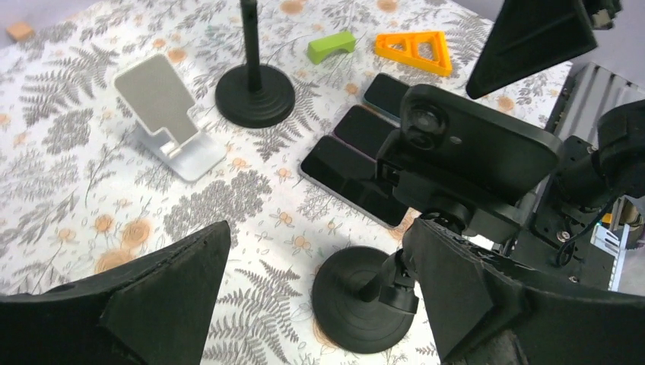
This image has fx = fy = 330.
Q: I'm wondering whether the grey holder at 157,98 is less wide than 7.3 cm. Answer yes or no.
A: no
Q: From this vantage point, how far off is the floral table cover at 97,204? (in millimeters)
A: 373 mm
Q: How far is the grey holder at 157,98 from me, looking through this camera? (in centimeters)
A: 34.5 cm
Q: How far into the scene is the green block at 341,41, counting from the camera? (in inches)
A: 20.3 in
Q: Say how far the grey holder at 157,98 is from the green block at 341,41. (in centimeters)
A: 30.0 cm
